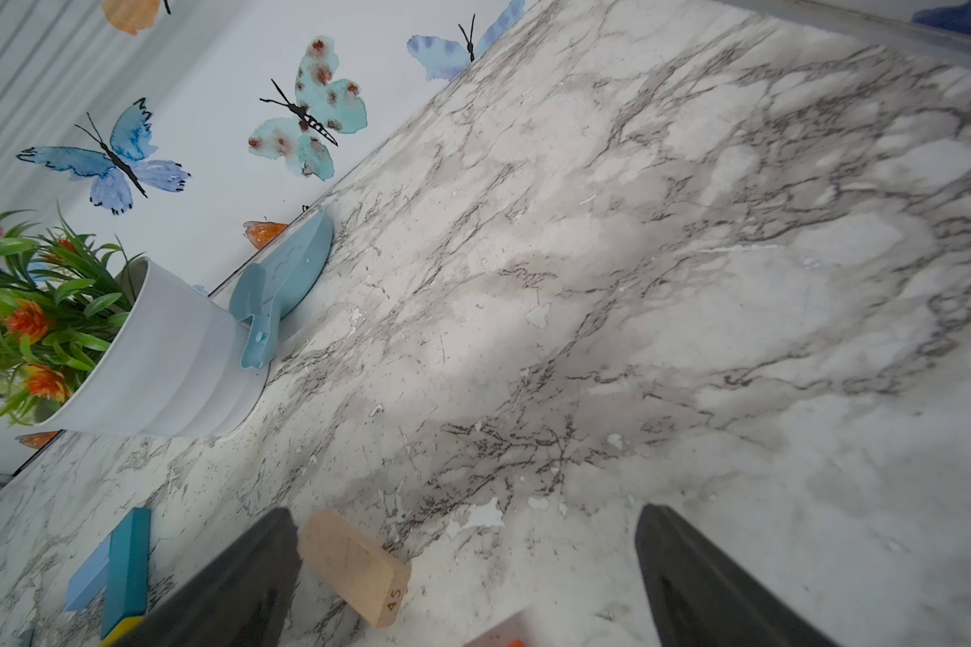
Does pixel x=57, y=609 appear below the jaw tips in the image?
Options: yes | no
yes
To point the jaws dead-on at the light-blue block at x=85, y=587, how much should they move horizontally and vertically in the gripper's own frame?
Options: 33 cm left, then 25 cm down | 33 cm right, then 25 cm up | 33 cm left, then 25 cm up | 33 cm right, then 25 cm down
33 cm left, then 25 cm down
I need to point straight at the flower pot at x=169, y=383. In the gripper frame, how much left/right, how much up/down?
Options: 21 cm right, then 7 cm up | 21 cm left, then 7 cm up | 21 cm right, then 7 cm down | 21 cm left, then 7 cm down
21 cm left, then 7 cm down
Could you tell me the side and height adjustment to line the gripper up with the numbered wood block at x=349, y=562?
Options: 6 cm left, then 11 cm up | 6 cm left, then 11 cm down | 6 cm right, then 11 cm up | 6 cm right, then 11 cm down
6 cm left, then 11 cm down
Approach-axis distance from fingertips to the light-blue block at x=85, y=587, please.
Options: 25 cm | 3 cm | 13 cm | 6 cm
13 cm
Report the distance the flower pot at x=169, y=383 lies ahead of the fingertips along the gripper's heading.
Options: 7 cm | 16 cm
16 cm
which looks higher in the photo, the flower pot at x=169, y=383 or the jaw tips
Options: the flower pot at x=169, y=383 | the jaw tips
the flower pot at x=169, y=383
